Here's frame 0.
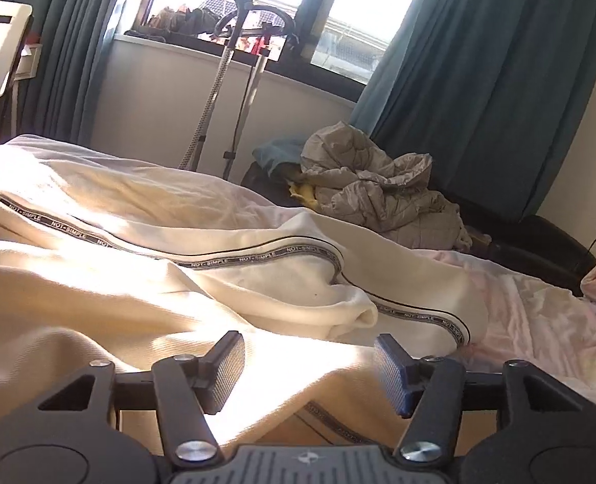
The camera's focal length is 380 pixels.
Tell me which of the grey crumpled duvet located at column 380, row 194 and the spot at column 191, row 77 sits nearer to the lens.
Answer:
The grey crumpled duvet located at column 380, row 194
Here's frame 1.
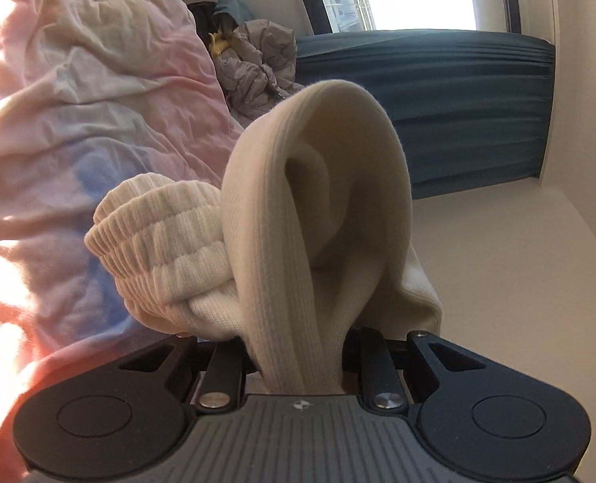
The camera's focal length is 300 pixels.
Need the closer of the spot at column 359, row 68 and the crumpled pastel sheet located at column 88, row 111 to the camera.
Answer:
The crumpled pastel sheet located at column 88, row 111
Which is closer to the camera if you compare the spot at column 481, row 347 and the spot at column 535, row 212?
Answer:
The spot at column 481, row 347
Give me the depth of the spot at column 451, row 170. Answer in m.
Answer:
1.83 meters
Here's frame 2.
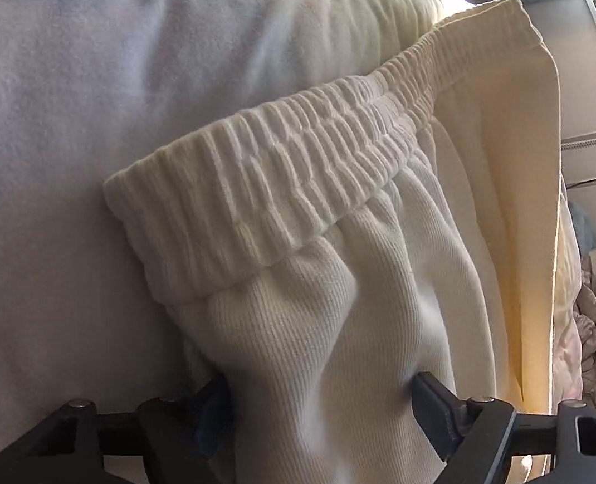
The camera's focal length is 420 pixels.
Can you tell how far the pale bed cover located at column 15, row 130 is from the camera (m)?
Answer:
0.08 meters
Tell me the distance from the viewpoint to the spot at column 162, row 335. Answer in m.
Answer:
0.11 meters
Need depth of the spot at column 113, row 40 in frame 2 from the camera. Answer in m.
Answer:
0.10 meters
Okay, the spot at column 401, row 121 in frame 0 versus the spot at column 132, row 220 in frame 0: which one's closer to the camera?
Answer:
The spot at column 132, row 220 in frame 0
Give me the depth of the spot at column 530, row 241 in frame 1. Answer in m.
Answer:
1.47 meters
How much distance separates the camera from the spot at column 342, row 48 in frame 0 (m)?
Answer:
1.74 meters
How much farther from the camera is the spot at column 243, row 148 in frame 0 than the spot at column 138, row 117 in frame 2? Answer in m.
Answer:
1.59 meters
